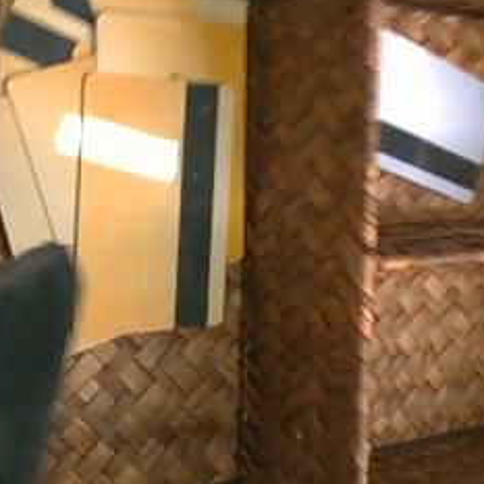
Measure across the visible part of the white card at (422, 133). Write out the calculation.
Real size ≈ 5.3 cm
Edge pixels: (408, 179), (445, 62)
Size in the image = sqrt((445 - 408)^2 + (179 - 62)^2) = 123 px
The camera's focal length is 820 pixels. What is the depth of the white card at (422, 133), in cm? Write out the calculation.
Distance from the camera = focal length * real size / size in the image = 820 * 5.3 / 123 = 35.3 cm
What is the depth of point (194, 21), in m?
0.28
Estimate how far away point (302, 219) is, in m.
0.27
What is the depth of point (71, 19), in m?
0.26
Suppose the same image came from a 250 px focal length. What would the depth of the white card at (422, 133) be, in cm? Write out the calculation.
Distance from the camera = focal length * real size / size in the image = 250 * 5.3 / 123 = 10.8 cm
